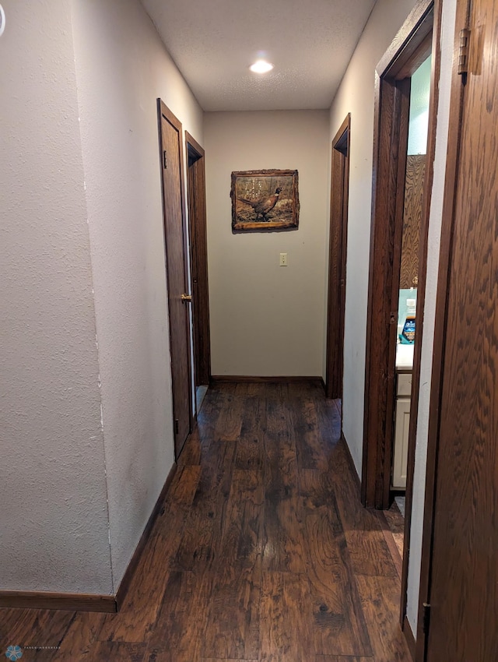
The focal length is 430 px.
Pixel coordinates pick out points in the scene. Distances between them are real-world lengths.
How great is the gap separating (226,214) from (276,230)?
456 millimetres

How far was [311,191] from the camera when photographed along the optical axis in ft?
12.2

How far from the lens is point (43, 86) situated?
1278mm

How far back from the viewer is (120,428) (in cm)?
164

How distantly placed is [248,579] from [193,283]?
2527mm

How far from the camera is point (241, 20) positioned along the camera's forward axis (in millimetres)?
2055

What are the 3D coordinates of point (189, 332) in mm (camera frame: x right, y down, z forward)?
(-418, 14, 3051)

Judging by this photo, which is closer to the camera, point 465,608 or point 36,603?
point 465,608

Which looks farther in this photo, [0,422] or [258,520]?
[258,520]

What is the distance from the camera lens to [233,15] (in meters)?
2.01

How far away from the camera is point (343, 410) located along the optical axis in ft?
9.43

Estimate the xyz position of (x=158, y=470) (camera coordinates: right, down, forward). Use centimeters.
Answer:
(-45, 70, 217)

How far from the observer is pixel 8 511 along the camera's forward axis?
5.09ft

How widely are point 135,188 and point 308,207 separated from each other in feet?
7.20

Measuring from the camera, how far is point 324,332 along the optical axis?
3.83m

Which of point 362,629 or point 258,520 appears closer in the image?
point 362,629

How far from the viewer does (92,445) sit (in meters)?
1.48

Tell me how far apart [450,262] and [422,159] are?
152 centimetres

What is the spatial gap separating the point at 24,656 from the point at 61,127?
166 cm

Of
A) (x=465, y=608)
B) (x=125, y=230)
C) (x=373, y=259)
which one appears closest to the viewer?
(x=465, y=608)

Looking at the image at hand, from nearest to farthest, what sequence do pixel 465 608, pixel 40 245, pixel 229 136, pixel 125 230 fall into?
pixel 465 608 → pixel 40 245 → pixel 125 230 → pixel 229 136

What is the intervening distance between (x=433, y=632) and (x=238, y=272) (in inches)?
120

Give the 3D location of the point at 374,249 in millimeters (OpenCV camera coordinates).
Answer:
(571, -370, 1976)
